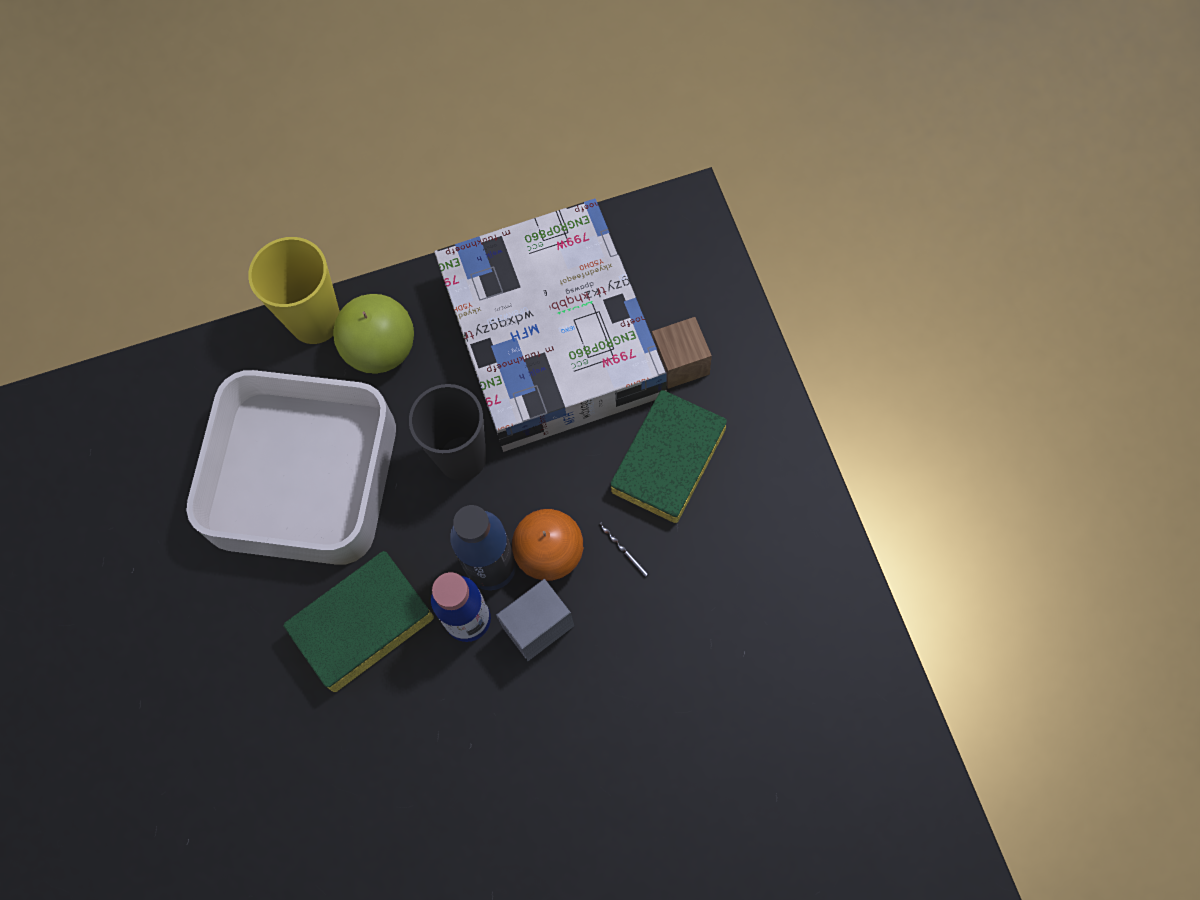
camera range to the sponge @ <358, 622> (metres): 1.2
the cup @ <450, 428> to the block @ <536, 619> straight line (metres): 0.2
far object the spot at <946, 167> vs the block @ <536, 619>: spot at <946, 167>
the bin @ <293, 467> distance from the sponge @ <358, 622> (metres): 0.2
the cup @ <450, 428> z distance from camera (metres): 1.2
closer: the spot at <246, 305> or the bin @ <293, 467>: bin @ <293, 467>
the spot at <553, 201> depth (metres): 2.1
